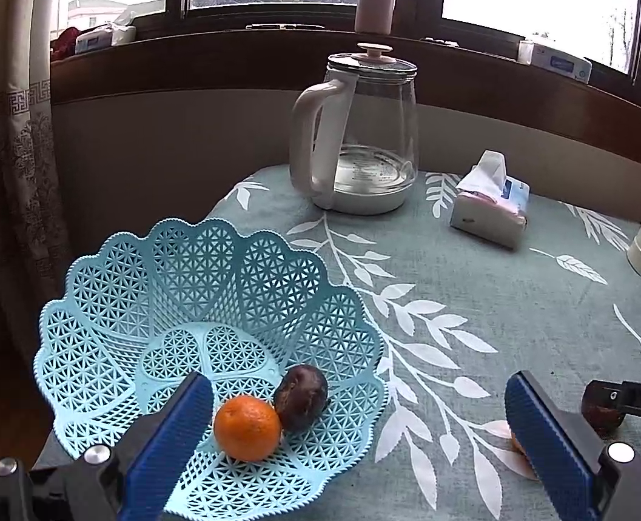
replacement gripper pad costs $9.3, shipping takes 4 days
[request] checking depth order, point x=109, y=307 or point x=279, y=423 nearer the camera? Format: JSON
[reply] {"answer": "point x=279, y=423"}
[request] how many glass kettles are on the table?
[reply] just one
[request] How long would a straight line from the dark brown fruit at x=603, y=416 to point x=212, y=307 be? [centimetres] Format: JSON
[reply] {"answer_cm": 32.2}
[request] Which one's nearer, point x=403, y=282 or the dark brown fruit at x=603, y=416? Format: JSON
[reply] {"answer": "dark brown fruit at x=603, y=416"}
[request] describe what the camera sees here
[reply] A gripper with blue pads reaches over a table with a grey leaf-print tablecloth, holding a light blue lattice basket with fruit in it, a glass kettle and a tissue pack, next to a window.
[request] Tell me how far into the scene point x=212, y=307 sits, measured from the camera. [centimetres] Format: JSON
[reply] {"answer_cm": 28.6}
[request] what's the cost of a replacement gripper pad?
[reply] $9.3
